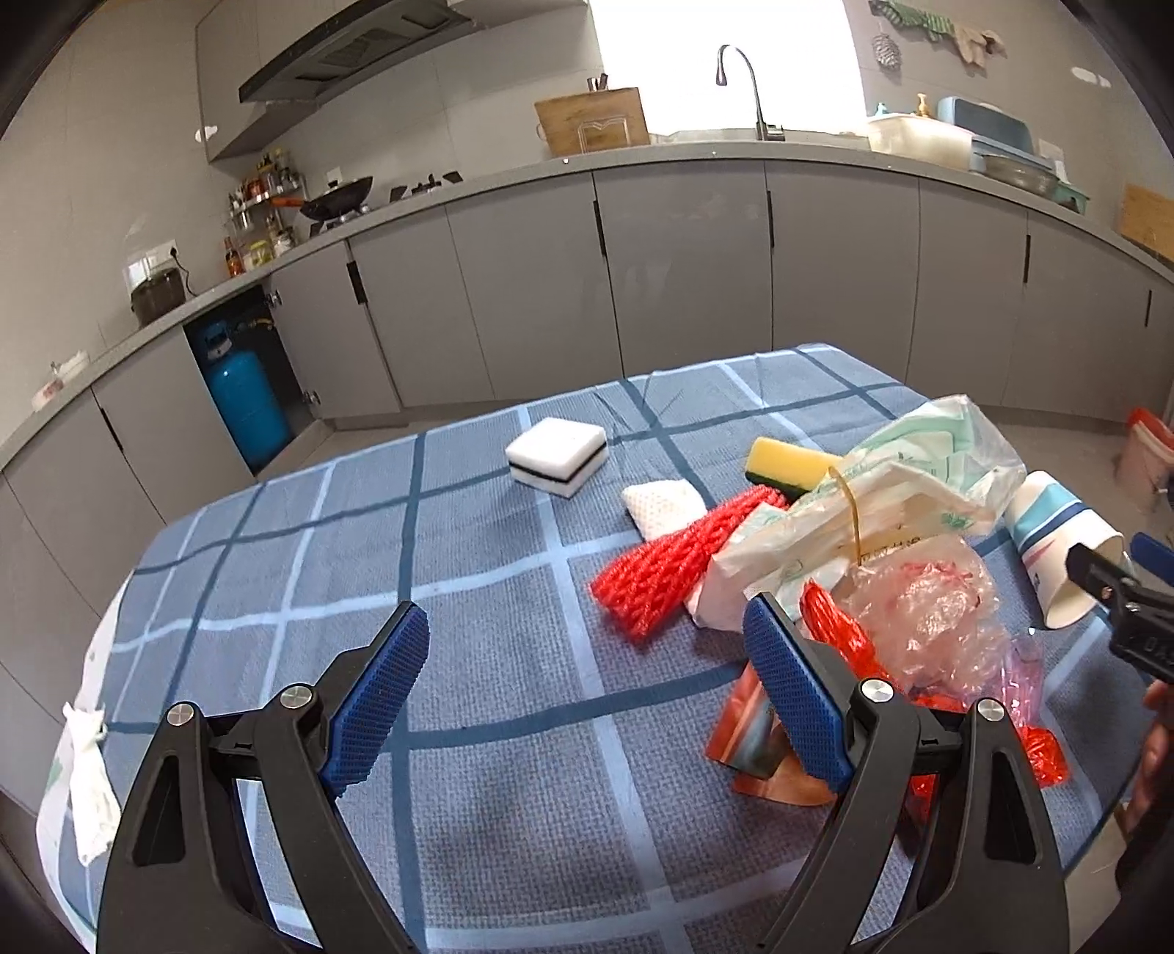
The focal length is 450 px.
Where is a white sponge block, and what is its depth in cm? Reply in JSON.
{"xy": [556, 455], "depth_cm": 31.0}
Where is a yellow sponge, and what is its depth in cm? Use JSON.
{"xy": [789, 468], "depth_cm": 24.5}
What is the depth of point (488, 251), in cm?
112.2
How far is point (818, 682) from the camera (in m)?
0.072
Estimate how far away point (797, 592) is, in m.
0.168
